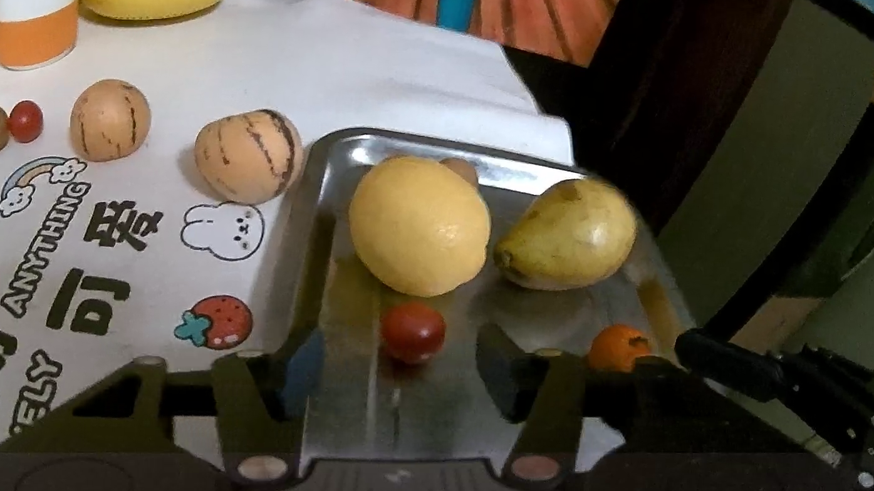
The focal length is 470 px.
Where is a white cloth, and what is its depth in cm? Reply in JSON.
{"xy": [316, 56], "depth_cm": 37.6}
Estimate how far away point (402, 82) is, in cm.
37.6
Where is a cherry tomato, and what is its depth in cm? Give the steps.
Location: (413, 330)
Opposite edges: (381, 333), (445, 333)
Size in pixels = 445 - 381 = 64 px
Actual size ≈ 2.4 cm
Distance = focal length × actual size / size in pixels = 470 × 2.4 / 64 = 17.6 cm
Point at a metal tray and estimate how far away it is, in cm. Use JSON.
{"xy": [371, 406], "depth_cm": 15.9}
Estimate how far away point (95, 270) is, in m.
0.167
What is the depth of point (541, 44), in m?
0.849
